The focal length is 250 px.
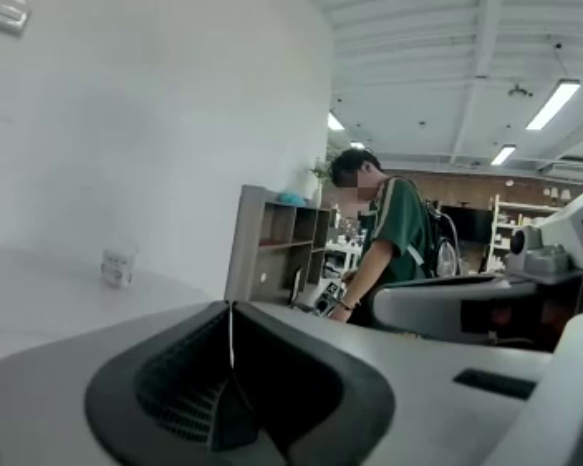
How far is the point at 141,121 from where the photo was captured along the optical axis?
2.009 feet

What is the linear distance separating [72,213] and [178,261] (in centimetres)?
43.4

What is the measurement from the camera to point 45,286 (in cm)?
34.7

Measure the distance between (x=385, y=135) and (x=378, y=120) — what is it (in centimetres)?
76.5

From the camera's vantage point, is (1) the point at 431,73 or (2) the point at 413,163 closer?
(1) the point at 431,73

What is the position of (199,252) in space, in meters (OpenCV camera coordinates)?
(-0.364, 0.089, 0.968)

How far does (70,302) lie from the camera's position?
347 mm

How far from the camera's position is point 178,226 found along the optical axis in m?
0.843

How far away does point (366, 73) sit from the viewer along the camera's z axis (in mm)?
2656

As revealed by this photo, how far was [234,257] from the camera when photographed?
44.79 inches

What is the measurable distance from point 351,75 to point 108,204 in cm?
311.0

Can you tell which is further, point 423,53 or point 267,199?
point 423,53

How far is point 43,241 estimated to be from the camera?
0.448 metres

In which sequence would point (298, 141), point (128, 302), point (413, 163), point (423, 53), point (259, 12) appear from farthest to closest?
point (413, 163) → point (423, 53) → point (298, 141) → point (259, 12) → point (128, 302)

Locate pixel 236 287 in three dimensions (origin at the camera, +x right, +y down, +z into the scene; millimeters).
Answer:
(-247, 257, 1144)

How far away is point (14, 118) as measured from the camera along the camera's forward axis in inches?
12.10

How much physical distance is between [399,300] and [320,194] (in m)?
1.601

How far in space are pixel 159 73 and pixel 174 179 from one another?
369 millimetres

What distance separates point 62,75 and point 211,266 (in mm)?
885

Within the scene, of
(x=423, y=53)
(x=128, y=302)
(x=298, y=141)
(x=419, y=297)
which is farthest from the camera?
(x=423, y=53)

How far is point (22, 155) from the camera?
351mm

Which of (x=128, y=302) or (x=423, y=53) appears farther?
(x=423, y=53)

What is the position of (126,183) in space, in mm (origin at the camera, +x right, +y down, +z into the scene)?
(-485, -135, 626)
